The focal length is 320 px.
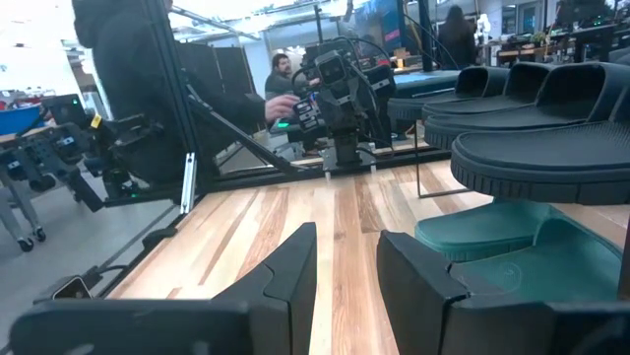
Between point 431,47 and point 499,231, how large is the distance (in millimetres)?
1393

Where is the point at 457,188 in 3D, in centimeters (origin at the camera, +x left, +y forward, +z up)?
(-26.2, 58.3, -1.8)

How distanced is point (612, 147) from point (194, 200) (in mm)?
732

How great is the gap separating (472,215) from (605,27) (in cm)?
544.4

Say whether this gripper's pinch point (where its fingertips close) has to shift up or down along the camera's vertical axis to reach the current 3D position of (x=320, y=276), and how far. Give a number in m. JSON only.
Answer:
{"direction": "down", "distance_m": 0.106}

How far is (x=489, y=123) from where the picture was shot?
286 mm

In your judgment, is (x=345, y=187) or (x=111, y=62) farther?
(x=111, y=62)

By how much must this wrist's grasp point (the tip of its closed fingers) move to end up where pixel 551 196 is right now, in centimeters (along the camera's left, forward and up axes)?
(-12.7, 7.3, 0.8)

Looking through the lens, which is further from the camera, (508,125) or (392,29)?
(392,29)

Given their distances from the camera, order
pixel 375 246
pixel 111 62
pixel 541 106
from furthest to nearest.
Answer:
pixel 111 62
pixel 375 246
pixel 541 106

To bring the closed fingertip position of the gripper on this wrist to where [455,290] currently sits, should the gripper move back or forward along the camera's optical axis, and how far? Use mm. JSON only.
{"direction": "back", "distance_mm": 47}

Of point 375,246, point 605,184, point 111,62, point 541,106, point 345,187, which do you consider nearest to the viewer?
point 605,184

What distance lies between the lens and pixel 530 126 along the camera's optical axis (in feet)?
0.837

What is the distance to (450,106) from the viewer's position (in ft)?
1.298

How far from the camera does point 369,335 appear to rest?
30.8 centimetres

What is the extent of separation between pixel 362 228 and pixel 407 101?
20.5cm

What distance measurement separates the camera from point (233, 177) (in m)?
0.837

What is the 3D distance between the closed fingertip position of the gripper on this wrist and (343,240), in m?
0.384

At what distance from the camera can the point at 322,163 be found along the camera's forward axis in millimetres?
836

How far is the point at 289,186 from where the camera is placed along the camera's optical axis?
2.473 ft

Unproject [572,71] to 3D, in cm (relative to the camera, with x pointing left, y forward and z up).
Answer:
(-23.1, 28.2, 9.6)

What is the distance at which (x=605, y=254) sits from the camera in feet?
1.074

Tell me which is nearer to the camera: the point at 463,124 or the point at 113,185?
the point at 463,124

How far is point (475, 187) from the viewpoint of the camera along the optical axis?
8.31 inches

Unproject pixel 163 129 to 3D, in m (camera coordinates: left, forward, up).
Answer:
(0.389, 0.817, 0.127)

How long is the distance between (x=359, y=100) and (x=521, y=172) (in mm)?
402

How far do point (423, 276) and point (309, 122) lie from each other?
549mm
